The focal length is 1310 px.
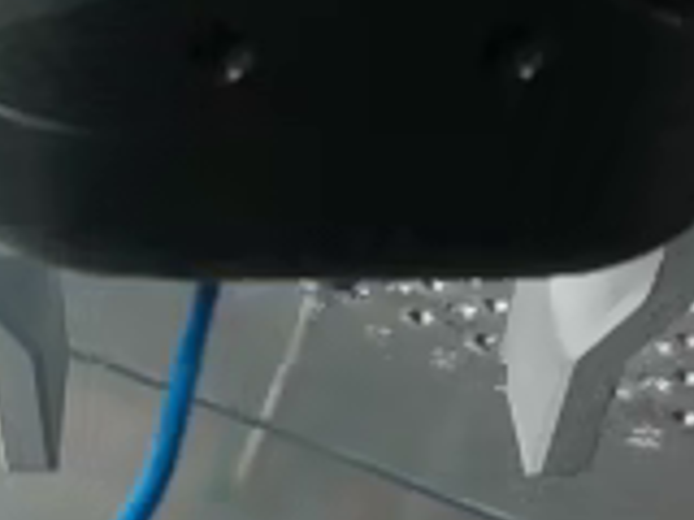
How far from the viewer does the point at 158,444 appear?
31.4 cm

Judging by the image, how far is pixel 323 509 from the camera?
0.319m

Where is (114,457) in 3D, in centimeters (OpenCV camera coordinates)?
(-5.5, 4.7, 31.0)

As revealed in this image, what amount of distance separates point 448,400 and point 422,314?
0.037 meters

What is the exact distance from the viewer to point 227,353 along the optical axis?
0.355m

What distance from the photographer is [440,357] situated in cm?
38.1

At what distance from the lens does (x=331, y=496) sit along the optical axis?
1.062ft

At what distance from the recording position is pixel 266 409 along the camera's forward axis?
13.44 inches

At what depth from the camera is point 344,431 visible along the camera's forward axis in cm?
34.4

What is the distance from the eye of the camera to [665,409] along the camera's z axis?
39.5 centimetres

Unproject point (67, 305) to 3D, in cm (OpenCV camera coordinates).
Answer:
(-7.5, 1.2, 34.9)

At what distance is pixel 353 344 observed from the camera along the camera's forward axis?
374 mm

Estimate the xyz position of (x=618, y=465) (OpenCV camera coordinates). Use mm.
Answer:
(73, 56, 367)
